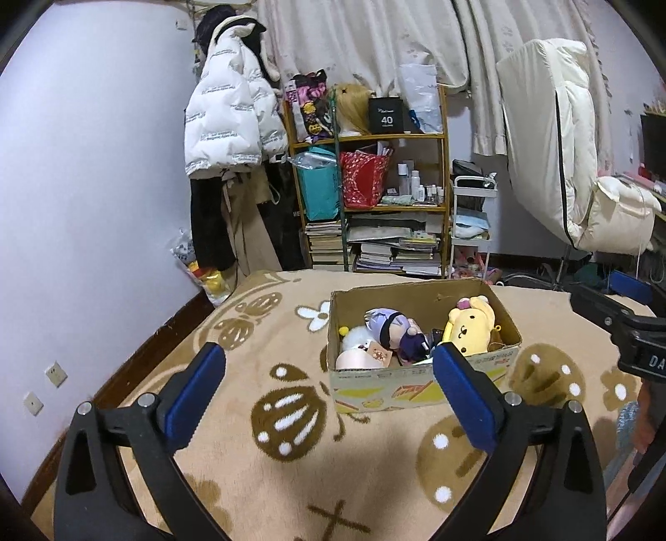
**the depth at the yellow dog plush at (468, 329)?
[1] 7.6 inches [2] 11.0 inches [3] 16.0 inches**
2

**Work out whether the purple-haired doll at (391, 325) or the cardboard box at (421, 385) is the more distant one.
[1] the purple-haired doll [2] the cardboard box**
1

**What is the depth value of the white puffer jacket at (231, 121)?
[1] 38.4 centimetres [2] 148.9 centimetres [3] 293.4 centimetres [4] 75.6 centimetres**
4

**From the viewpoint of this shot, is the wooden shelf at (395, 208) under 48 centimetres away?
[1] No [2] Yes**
1

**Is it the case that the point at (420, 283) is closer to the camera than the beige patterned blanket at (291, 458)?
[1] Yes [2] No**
2

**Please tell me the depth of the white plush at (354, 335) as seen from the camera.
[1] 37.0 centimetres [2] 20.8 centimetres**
1

